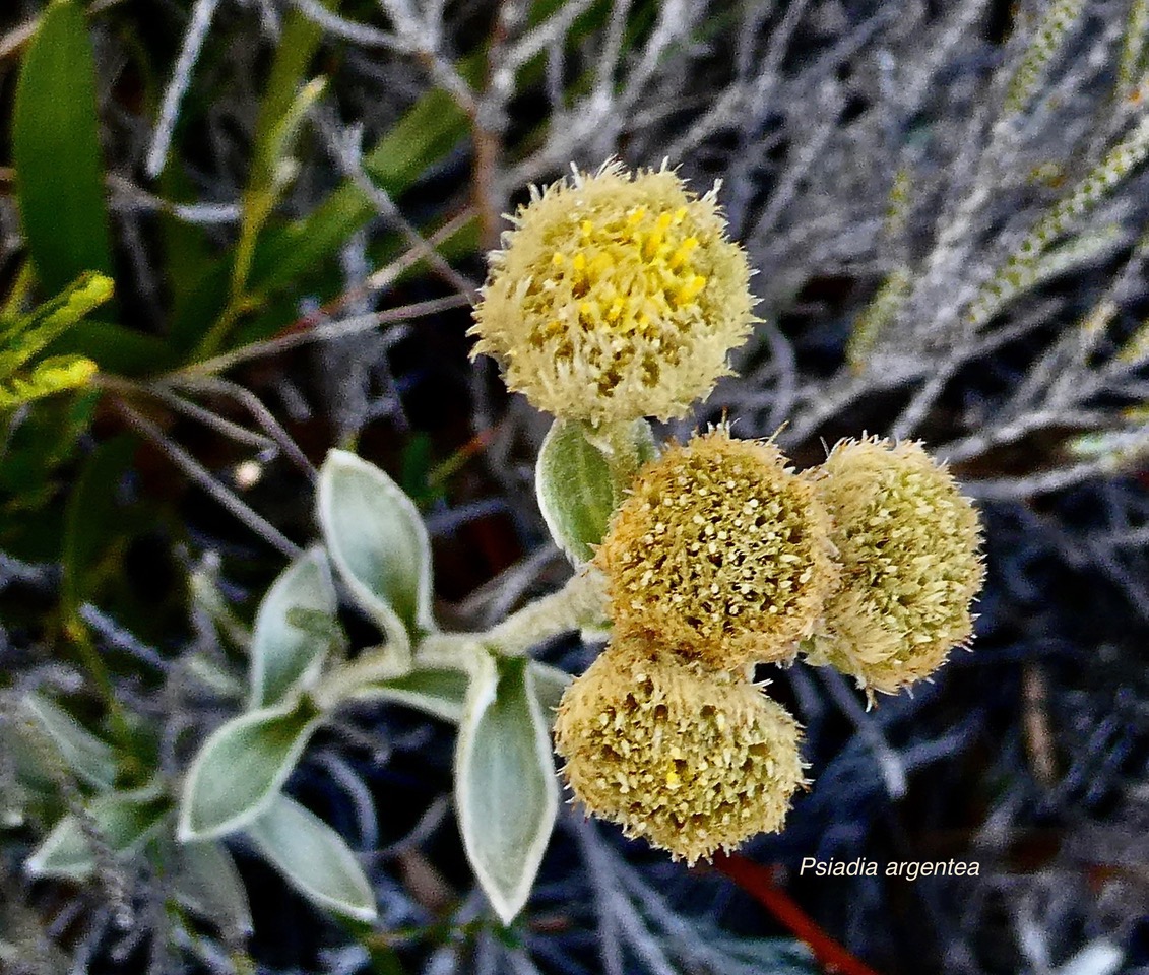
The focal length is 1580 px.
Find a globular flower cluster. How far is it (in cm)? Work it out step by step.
Location: (708, 520)
Edges: (598, 176), (782, 819)
Size in pixels = √((782 - 598)² + (819 - 176)²) = 669 px
Actual size ≈ 2.8 cm
Distance from the camera = focal length × actual size / size in pixels = 1580 × 2.8 / 669 = 6.6 cm
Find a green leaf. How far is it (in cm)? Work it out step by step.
Location: (506, 782)
Edges: (503, 660), (508, 922)
Size in pixels = √((508 - 503)² + (922 - 660)²) = 262 px
Actual size ≈ 1.4 cm
Distance from the camera = focal length × actual size / size in pixels = 1580 × 1.4 / 262 = 8.4 cm
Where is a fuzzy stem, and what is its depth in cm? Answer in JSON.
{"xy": [523, 624], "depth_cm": 7.8}
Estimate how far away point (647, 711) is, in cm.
6.6
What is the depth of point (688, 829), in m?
0.066
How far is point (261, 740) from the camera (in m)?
0.089
